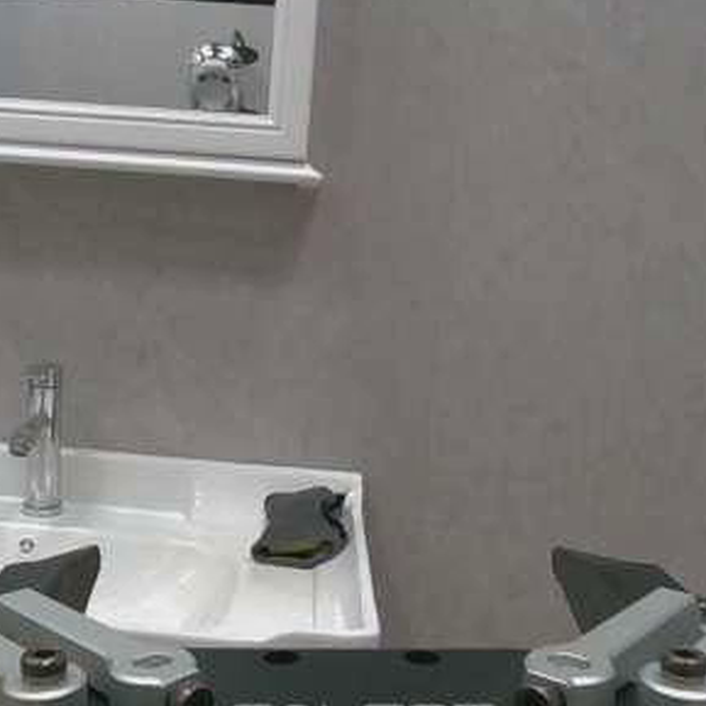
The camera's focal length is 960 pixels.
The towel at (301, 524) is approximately 9.6 cm in width.
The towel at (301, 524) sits 110.0 cm from the camera.
